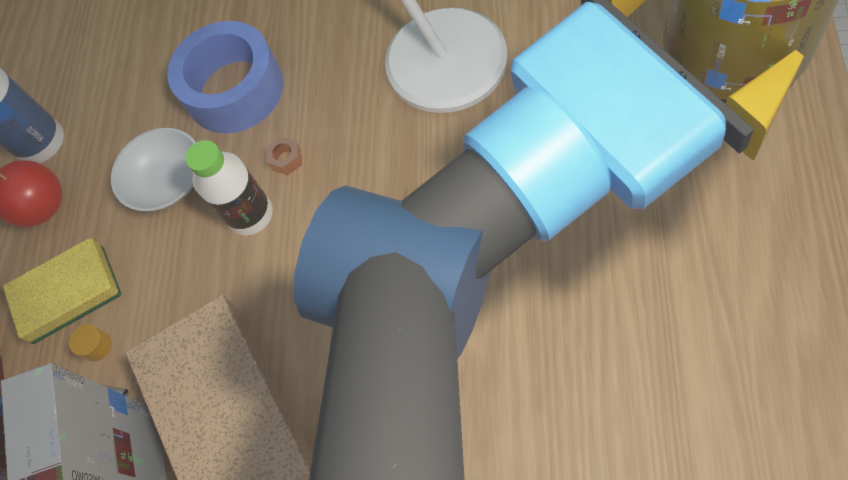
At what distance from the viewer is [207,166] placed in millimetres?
668

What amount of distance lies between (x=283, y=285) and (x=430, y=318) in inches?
16.74

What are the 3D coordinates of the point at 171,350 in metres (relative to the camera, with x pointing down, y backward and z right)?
(0.098, -0.684, -0.223)

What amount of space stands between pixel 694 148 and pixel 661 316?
0.322 m

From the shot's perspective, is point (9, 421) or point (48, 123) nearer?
point (9, 421)

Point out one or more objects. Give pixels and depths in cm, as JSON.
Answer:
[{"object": "sponge", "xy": [61, 291], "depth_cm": 74.6}, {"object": "nut", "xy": [278, 150], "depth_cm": 79.4}]

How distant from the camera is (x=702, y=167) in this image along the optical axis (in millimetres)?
724

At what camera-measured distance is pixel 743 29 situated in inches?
14.85

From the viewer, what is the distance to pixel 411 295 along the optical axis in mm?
345

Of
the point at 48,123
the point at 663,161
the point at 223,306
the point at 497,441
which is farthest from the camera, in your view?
the point at 48,123

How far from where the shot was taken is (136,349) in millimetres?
690

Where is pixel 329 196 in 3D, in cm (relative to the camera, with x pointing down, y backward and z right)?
(-2.2, -39.7, -4.8)

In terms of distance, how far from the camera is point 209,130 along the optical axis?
82.7cm

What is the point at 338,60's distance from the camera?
2.755ft

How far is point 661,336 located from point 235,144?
46.7 cm

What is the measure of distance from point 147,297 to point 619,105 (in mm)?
534

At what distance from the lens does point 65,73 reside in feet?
2.925

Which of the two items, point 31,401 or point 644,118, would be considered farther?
point 31,401
